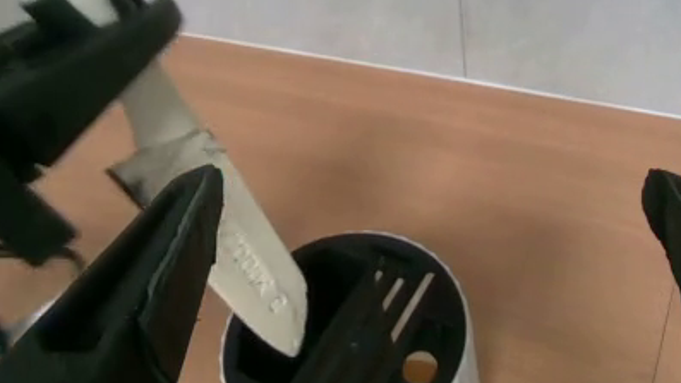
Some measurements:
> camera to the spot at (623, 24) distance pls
0.615 meters.
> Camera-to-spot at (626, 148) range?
0.640 meters.
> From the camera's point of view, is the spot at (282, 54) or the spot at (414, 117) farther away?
The spot at (282, 54).
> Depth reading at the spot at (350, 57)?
0.879 meters.
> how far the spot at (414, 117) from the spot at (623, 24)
0.286 meters.
